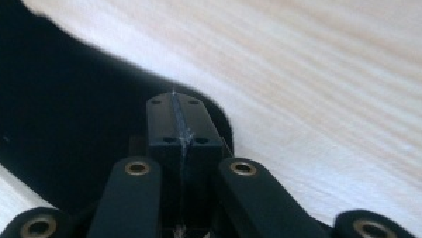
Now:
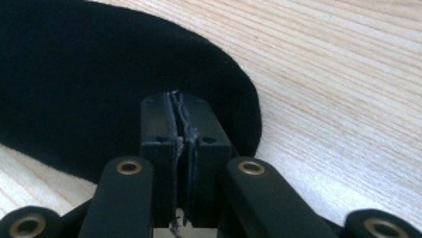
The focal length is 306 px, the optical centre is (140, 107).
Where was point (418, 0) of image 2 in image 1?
out of view
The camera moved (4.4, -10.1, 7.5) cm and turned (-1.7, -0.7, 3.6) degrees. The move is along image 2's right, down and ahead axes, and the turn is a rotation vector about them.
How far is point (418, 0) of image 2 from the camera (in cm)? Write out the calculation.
Same point in image 1: out of view, so can't triangulate
Depth ≈ 13.0 cm
